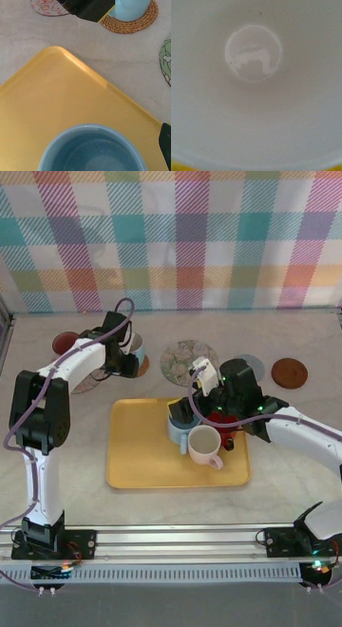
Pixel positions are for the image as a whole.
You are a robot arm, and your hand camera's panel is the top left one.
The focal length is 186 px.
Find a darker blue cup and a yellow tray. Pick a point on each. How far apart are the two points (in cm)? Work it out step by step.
Darker blue cup: at (91, 152), depth ≈ 22.7 cm
Yellow tray: at (49, 91), depth ≈ 29.9 cm
Offset across the image ≈ 8.8 cm
Depth offset = 29.9 - 22.7 = 7.2 cm
Distance = sqrt(offset across the image^2 + depth offset^2) = sqrt(8.8^2 + 7.2^2) = 11.4 cm
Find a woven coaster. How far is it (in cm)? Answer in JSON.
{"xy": [143, 20], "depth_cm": 32.5}
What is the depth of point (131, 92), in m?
0.27
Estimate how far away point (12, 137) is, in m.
0.27
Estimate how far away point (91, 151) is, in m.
0.23
